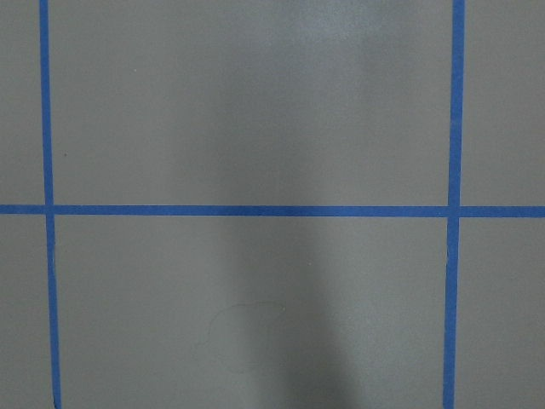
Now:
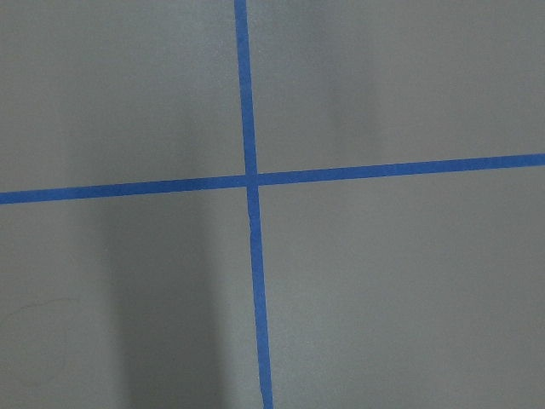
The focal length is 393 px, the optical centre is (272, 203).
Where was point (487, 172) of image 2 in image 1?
out of view
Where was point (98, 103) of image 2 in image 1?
[313, 131]
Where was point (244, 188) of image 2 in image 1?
[445, 219]
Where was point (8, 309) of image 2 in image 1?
[221, 306]
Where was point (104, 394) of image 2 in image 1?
[298, 389]
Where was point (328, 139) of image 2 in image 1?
[536, 177]
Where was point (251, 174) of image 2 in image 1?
[454, 206]
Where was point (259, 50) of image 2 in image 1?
[473, 87]
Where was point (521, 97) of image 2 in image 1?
out of view
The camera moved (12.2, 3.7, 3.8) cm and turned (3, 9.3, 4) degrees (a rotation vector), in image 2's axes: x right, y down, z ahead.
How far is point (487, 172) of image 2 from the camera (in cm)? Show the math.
In image 1: out of view, so can't triangulate
Depth ≈ 33.7 cm
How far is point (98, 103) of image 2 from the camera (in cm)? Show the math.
In image 1: (313, 131)
Lens distortion: small
Corrected for the turn = (313, 131) rotated by (-3, -9.3, -4) degrees = (245, 152)
Disparity in x = 245 - 98 = 147 px
Pixels from centre = 245 - 272 = -27 px
Depth = (focal length × move right - pixels from centre × move ahead) / disparity = (393 × 12.2 - (-27) × 3.8) / 147 = (4794.6 - (-102.6)) / 147 = 4897.2 / 147 = 33.3 cm
